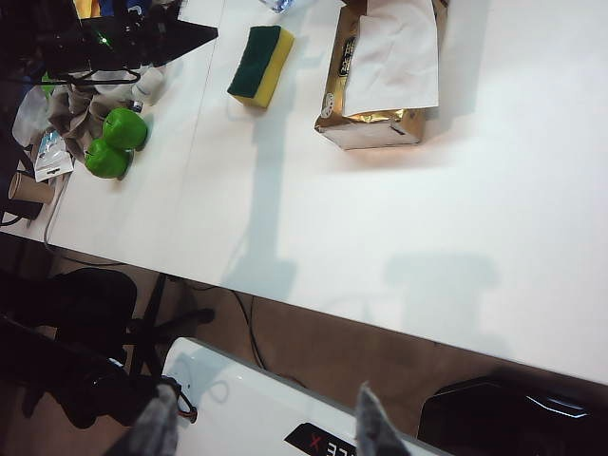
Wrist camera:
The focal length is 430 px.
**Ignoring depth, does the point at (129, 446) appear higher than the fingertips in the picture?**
No.

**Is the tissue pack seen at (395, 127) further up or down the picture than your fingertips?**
The tissue pack seen at (395, 127) is further up in the picture.

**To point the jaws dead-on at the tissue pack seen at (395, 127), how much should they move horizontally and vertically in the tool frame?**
In the end effector's frame, pointing the fingers straight at the tissue pack seen at (395, 127) calls for a shift of 79 mm right and 45 mm down.

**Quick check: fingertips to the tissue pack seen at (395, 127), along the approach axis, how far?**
Looks like 316 mm.

